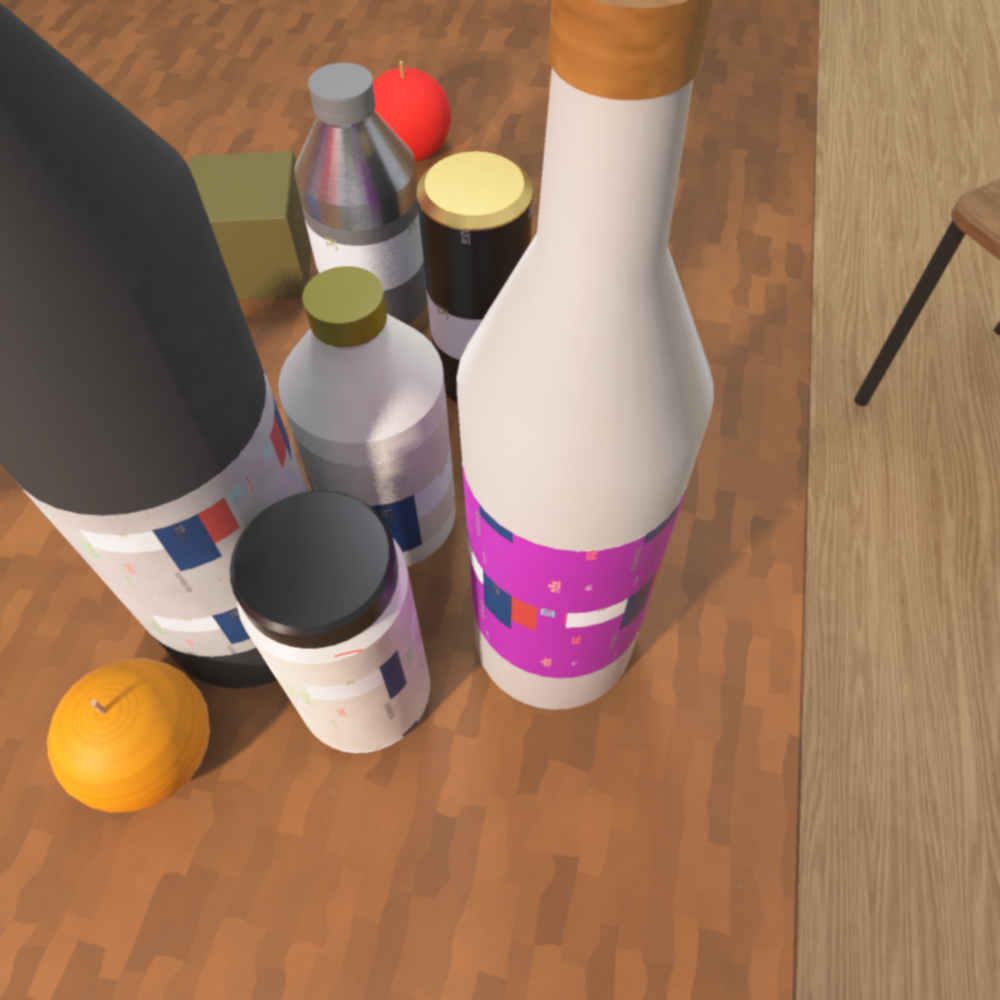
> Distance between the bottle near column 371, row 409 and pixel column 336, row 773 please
Estimated: 6.4 inches.
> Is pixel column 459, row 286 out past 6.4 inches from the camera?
yes
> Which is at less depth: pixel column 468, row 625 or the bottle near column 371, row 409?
The bottle near column 371, row 409, I think.
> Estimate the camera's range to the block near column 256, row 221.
The block near column 256, row 221 sits about 18.8 inches away.
